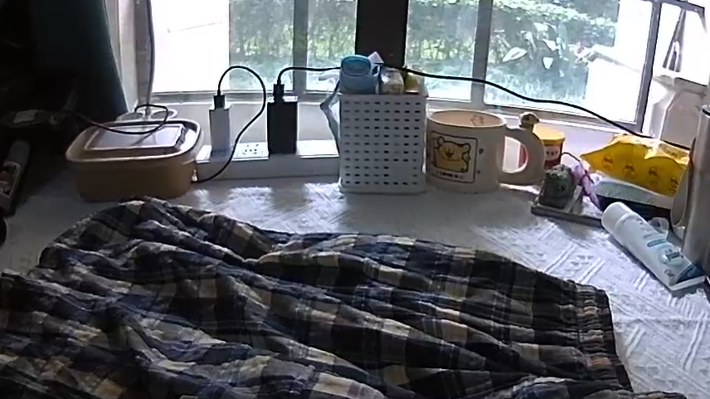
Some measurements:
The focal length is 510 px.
Quick check: is the white basket @ column 381, row 128 more than 0.2 m wide?
[A] No
[B] Yes
=> [A]
Does the mug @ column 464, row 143 need moving right or left to be centred horizontally in the frame?
[A] left
[B] right
=> [A]
